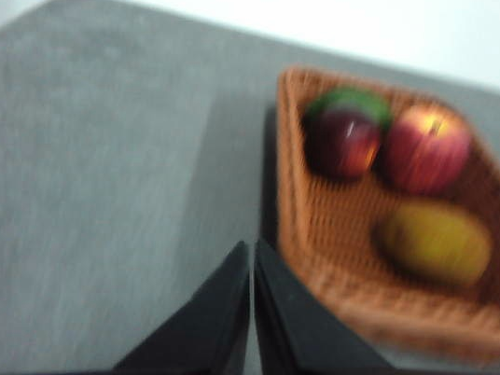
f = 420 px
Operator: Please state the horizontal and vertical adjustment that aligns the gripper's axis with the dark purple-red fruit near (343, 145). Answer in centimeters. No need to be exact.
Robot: Move 8 cm right and 5 cm down.
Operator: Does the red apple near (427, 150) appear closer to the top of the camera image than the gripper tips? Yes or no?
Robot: Yes.
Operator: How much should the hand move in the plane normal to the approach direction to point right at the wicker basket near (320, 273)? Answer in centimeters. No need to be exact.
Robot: The gripper should go 3 cm right and 6 cm down.
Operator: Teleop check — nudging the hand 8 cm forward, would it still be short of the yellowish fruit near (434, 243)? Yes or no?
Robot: Yes
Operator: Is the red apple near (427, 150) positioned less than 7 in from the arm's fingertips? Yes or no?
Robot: No
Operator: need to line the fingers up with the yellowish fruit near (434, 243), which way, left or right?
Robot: Looks like right.
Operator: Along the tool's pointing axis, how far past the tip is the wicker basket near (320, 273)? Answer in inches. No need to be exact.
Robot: The wicker basket near (320, 273) is 3 in ahead.
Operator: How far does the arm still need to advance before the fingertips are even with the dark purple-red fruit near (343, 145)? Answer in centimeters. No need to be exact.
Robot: 23 cm ahead.
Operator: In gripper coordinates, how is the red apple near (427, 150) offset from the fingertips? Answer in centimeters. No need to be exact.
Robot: Measured from the fingertips in the gripper's own frame, the red apple near (427, 150) lies 14 cm right, 5 cm down and 23 cm forward.
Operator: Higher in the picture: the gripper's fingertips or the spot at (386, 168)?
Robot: The spot at (386, 168) is higher in the picture.
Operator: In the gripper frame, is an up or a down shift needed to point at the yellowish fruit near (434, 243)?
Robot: To aim directly at the yellowish fruit near (434, 243), the end effector must shift, in its own frame, down.
